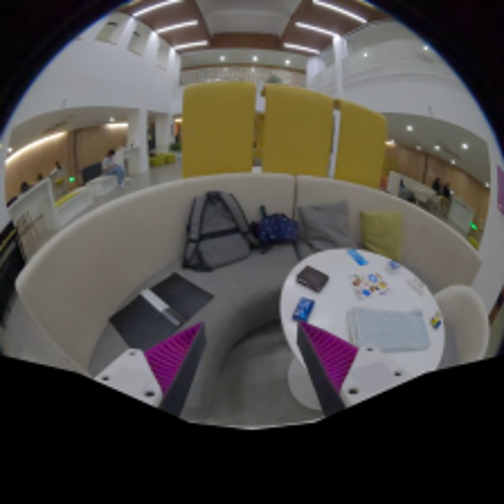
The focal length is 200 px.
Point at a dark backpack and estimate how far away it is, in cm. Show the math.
Location: (219, 235)
Endpoints: (220, 192), (220, 264)
Size in the image = 264 - 192 = 72 px
True size: about 45.3 cm
Distance from the camera = focal length * true size / size in the image = 200 * 45.3 / 72 = 125.8 cm
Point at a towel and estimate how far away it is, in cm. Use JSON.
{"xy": [383, 329], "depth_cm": 53.0}
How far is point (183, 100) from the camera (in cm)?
104.3
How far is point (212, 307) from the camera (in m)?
0.922
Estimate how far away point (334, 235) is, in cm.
135.8
